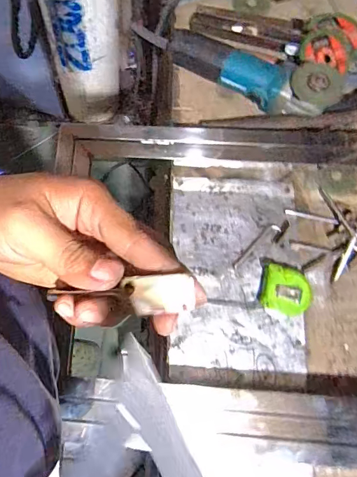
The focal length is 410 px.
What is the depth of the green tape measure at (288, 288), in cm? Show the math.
Edges: (285, 264), (285, 316)
Real size ~ 7.4 cm
Apparent size = 316 - 264 = 52 px
Distance from the camera = focal length * real size / apparent size = 410 * 7.4 / 52 = 58.3 cm
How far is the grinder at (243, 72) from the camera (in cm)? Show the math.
Edges: (166, 48), (336, 104)
Real size ~ 28.5 cm
Apparent size = sqrt((336 - 166)**2 + (104 - 48)**2) = 179 px
Distance from the camera = focal length * real size / apparent size = 410 * 28.5 / 179 = 65.3 cm
